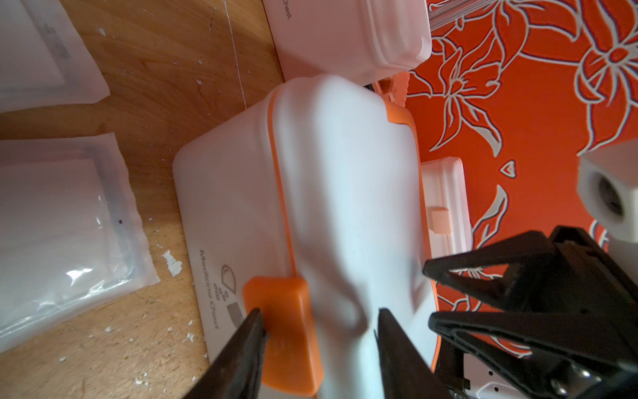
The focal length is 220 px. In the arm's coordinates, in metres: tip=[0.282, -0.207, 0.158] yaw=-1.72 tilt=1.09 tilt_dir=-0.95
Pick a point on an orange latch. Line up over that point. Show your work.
Orange latch: at (279, 328)
Spot straight below the gripper: (322, 319)
Gap right in the picture ≈ -0.012 m
Gap up in the picture ≈ -0.003 m
Picture right, in the arm's axes = (cos(yaw), sin(yaw)) = (cos(-1.72), sin(-1.72)) = (-0.149, -0.989)
Picture up, in the arm's axes = (-sin(yaw), cos(yaw)) = (0.989, -0.149)
Move = gap right × picture right + gap up × picture up = -0.012 × (-0.149, -0.989) + (-0.003) × (0.989, -0.149) = (-0.001, 0.012) m
New position = tip + move = (0.282, -0.207) + (-0.001, 0.012) = (0.281, -0.195) m
Length of the move = √((-0.001)² + 0.012²) = 0.012 m
Lined up before the move (within 0.02 m)? 0.012 < 0.02, so yes
